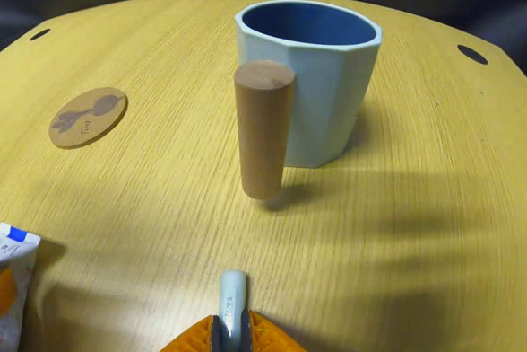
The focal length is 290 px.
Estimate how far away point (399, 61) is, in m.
0.25
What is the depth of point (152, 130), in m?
0.23
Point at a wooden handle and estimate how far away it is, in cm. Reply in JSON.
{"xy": [266, 80], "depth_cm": 9.6}
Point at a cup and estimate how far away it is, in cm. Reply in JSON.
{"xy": [310, 35], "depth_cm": 15.8}
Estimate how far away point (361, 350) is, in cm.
12.9
